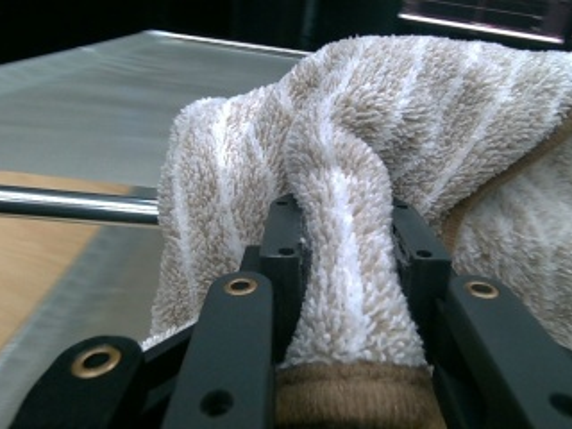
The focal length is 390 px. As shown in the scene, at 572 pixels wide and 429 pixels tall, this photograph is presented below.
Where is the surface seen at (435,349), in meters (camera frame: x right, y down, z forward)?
(0.029, 0.026, 0.074)

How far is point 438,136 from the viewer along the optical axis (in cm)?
10.3

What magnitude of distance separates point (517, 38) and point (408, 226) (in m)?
1.614

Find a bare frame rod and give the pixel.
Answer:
[38, 201]

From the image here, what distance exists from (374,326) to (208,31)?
159.1cm

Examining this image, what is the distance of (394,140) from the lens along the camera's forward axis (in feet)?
0.335

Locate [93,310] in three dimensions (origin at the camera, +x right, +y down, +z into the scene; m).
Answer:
(-0.164, 0.082, 0.341)

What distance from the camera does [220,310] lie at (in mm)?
65

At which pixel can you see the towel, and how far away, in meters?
[429, 117], 0.102 meters

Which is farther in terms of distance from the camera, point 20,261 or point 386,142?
point 20,261

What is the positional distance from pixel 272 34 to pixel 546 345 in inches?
66.85

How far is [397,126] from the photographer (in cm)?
10.0

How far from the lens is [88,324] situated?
0.326m

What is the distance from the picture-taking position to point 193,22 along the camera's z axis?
145.9 cm

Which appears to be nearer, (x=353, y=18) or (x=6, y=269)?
(x=6, y=269)

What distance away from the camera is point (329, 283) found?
80 mm

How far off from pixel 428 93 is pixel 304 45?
6.755 feet

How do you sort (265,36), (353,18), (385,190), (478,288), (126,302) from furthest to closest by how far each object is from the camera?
1. (353,18)
2. (265,36)
3. (126,302)
4. (385,190)
5. (478,288)

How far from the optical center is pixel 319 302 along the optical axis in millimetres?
78
